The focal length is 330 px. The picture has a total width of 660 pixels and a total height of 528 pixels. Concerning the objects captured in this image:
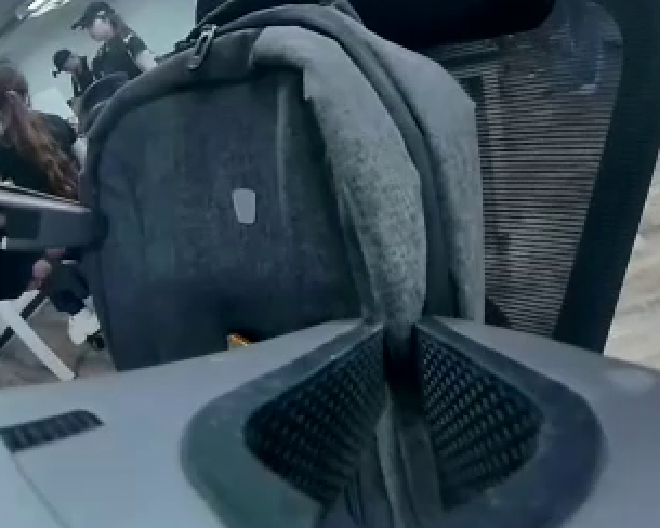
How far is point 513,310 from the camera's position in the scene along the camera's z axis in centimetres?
27.4

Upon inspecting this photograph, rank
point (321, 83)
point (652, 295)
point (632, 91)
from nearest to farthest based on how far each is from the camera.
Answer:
point (321, 83) < point (632, 91) < point (652, 295)

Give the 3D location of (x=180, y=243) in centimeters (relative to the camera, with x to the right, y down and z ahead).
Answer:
(-8.7, -0.9, 19.2)

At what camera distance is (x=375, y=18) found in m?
0.224

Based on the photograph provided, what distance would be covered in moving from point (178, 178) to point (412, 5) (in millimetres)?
214

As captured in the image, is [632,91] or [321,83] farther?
[632,91]

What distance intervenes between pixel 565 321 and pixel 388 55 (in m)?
0.260

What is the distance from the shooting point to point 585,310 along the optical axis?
225mm

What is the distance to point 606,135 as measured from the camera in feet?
0.581

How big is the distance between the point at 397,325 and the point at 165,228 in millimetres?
149

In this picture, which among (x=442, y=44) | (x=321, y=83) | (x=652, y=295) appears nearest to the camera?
(x=321, y=83)

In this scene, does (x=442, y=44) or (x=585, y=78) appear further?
(x=442, y=44)

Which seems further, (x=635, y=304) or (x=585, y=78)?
(x=635, y=304)

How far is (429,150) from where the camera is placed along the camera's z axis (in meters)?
0.114

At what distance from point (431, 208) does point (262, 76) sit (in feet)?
0.324

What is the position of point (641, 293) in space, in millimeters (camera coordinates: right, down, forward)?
(1019, 178, 831)

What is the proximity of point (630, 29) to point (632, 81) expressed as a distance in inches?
1.65

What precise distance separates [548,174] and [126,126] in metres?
0.319

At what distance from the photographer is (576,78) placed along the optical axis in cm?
17.7

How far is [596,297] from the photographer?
8.43 inches

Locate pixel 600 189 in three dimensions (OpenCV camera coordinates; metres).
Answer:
(0.206, -0.045, 0.194)

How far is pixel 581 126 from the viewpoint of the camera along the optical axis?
0.188 meters

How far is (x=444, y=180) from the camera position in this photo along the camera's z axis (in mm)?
117
